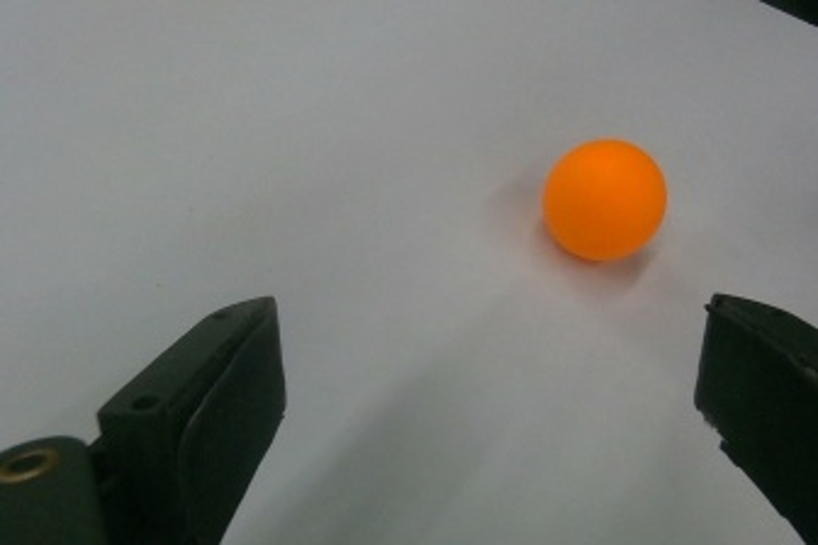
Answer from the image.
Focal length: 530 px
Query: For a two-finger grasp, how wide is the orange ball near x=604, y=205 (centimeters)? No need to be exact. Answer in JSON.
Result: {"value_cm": 4}
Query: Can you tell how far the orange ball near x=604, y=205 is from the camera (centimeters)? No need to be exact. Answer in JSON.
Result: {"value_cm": 16}
